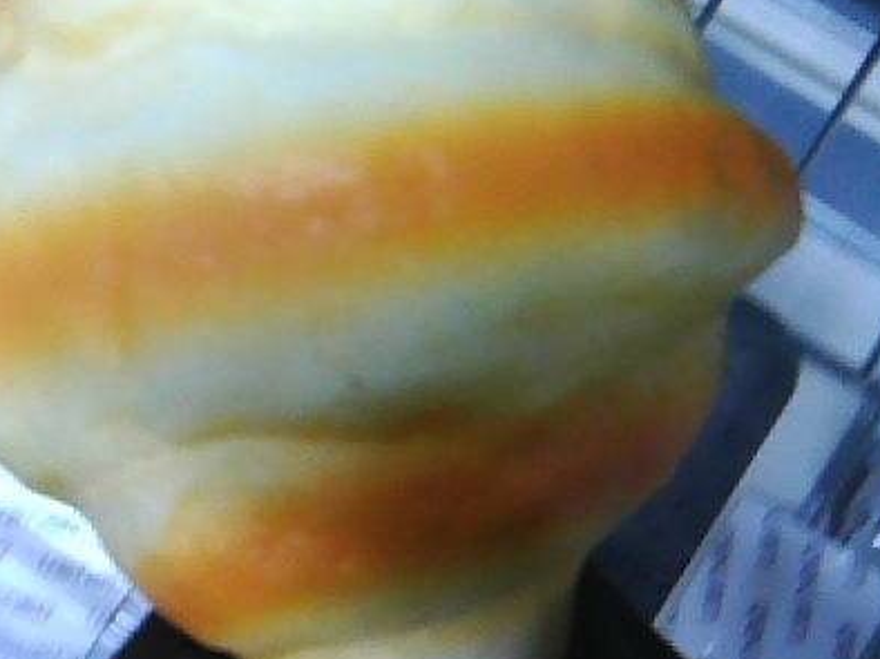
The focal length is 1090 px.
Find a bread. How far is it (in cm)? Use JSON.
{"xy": [354, 204], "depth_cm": 7.4}
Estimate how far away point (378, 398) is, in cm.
7.7
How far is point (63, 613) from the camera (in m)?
0.187
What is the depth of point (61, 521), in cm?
18.8
